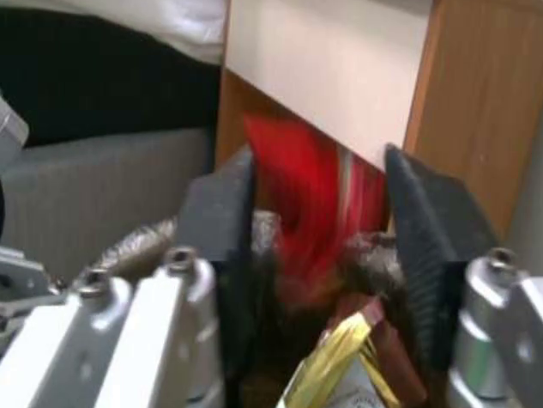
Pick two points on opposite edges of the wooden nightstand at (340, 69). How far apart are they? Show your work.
Real size ≈ 47.2 cm
Edge pixels: (226, 40), (537, 121)
Size in the image = √((537 - 226)² + (121 - 40)²) = 321 px
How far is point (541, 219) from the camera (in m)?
0.646
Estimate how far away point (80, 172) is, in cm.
60.4
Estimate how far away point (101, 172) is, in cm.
62.9
